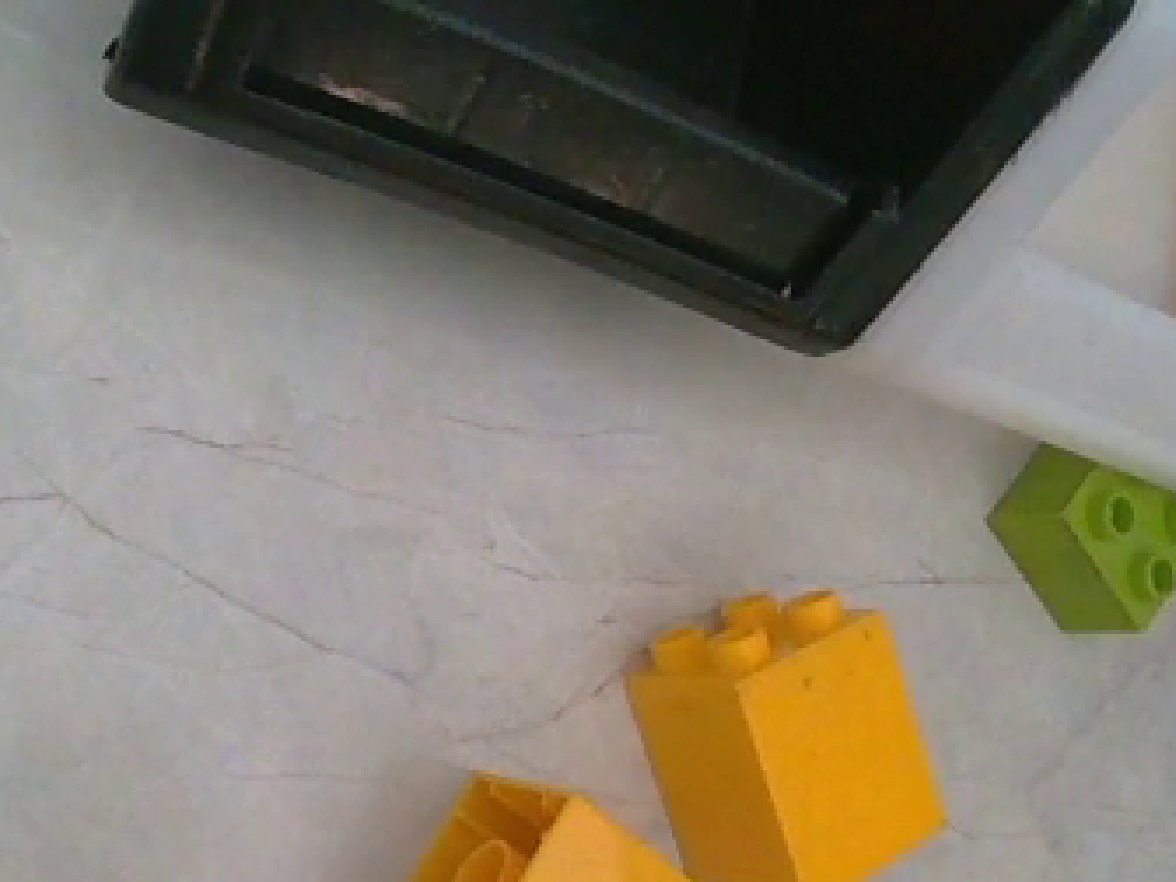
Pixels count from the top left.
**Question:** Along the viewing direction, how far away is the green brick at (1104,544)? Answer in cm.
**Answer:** 26 centimetres

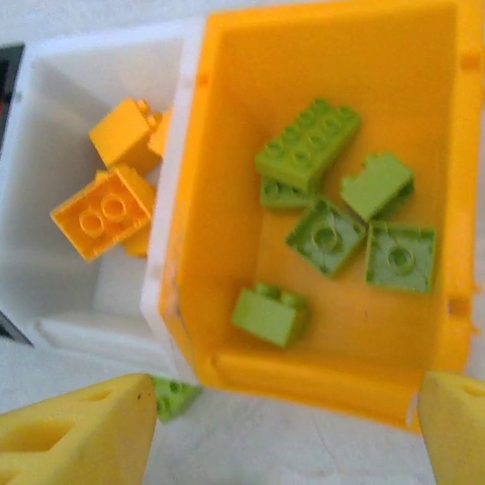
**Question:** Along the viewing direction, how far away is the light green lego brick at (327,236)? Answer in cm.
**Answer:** 21 centimetres

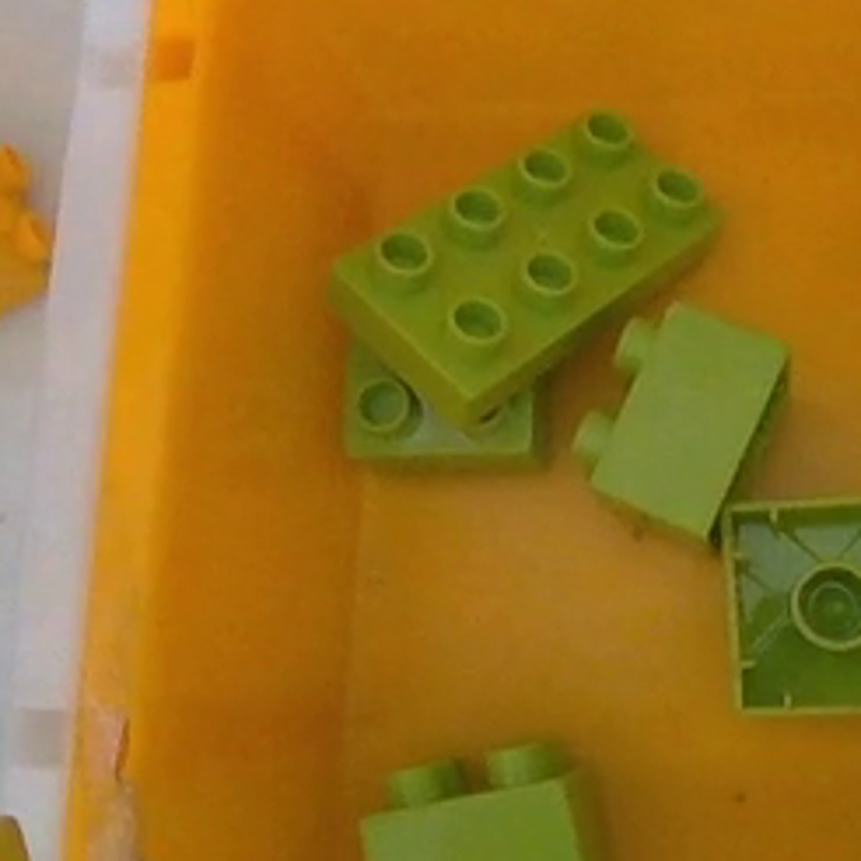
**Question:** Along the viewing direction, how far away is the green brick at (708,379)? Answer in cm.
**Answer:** 21 centimetres

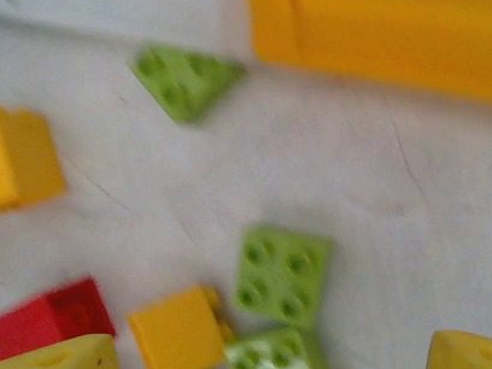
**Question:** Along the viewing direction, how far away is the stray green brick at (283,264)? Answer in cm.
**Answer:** 17 centimetres

